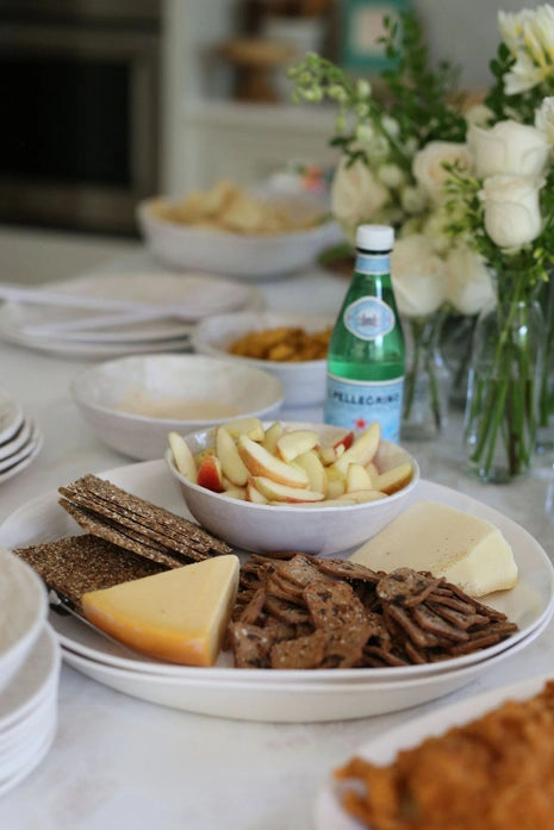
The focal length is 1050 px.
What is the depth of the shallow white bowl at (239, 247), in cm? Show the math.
Edges: (145, 242), (342, 238)
Actual span ≈ 38.0 cm
Span in the image = √((342 − 145)² + (242 − 238)²) = 197 px
Depth = focal length × actual span / span in the image = 1050 × 38.0 / 197 = 202.5 cm
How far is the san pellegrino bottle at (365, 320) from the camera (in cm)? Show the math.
Edges: (373, 224), (361, 430)
Actual span ≈ 23.0 cm
Span in the image = √((373 − 361)² + (430 − 224)²) = 206 px
Depth = focal length × actual span / span in the image = 1050 × 23.0 / 206 = 117.2 cm
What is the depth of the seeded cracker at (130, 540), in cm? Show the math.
Edges: (60, 503), (186, 564)
Actual span ≈ 12.1 cm
Span in the image = √((186 − 60)² + (564 − 503)²) = 140 px
Depth = focal length × actual span / span in the image = 1050 × 12.1 / 140 = 90.8 cm
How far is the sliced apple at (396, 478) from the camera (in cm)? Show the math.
Edges: (375, 488), (413, 471)
Actual span ≈ 4.1 cm
Span in the image = √((413 − 375)² + (488 − 471)²) = 42 px
Depth = focal length × actual span / span in the image = 1050 × 4.1 / 42 = 102.5 cm
